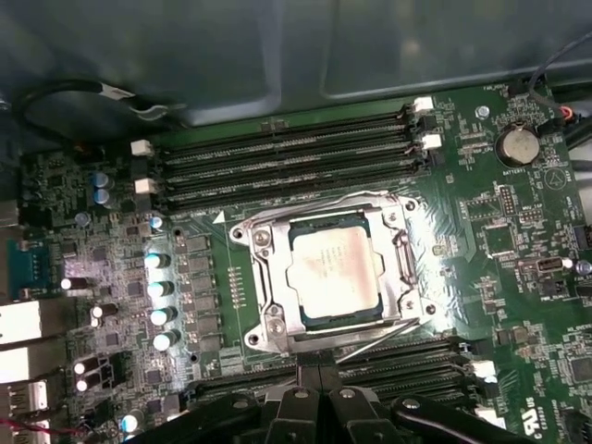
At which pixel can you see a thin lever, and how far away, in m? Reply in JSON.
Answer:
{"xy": [375, 339], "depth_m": 0.190}

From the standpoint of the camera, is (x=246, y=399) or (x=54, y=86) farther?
(x=54, y=86)

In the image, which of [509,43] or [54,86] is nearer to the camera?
[54,86]

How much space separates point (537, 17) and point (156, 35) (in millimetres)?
158

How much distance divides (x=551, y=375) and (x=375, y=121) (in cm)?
16.4

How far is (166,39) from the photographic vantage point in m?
0.136

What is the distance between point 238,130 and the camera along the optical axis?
20.4 cm

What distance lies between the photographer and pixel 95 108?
17.0cm

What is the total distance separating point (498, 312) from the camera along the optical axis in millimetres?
194

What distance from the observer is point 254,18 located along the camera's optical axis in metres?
0.132

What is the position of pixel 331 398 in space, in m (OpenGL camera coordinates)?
(0.011, -0.052, -0.110)

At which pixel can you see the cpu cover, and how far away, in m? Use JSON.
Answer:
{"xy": [326, 207], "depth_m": 0.198}

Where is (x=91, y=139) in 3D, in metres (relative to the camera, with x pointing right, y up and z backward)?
(-0.109, 0.047, -0.196)

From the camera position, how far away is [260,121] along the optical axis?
0.205 metres

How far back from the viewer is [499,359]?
0.628 feet

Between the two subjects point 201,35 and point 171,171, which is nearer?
point 201,35

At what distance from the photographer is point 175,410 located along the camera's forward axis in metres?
0.169

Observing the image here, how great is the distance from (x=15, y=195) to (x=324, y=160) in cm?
16.2

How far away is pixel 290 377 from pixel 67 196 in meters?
0.154
